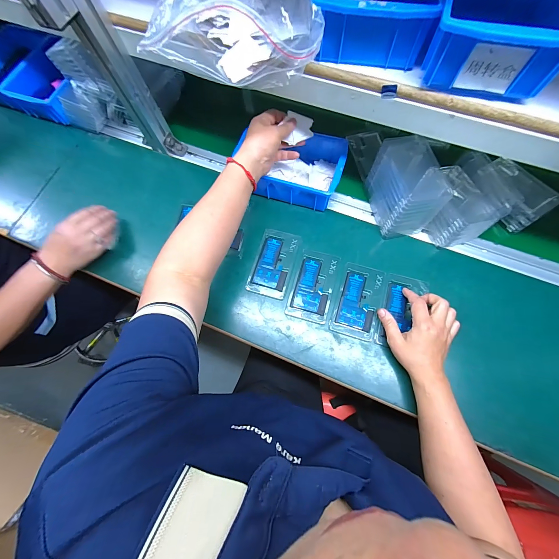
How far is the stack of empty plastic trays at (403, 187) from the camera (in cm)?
47.7
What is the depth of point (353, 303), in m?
0.46
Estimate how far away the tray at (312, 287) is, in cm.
47.9
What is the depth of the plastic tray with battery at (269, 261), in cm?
49.7
